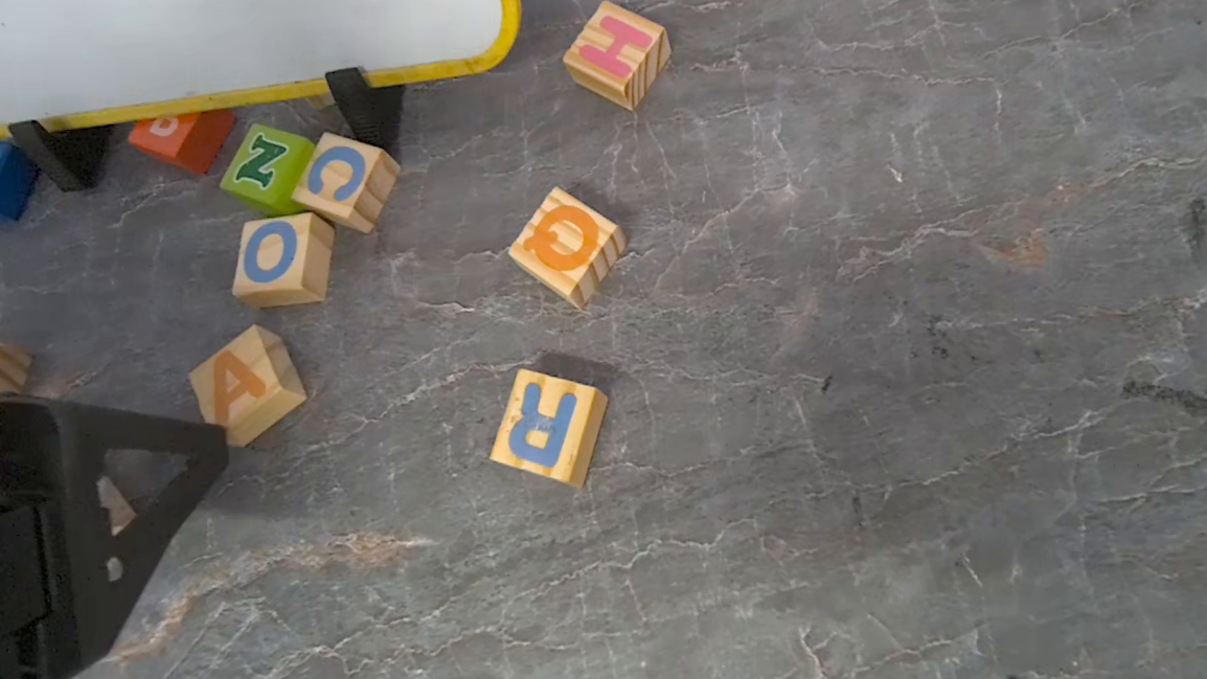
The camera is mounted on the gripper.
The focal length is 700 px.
Prompt: For a two-finger grasp, how wide is the block at x=548, y=435 in inches?
Response: 1.3

Prompt: Which is nearer to us in this shot, the block at x=548, y=435 or the blue cube at x=4, y=178?
Response: block

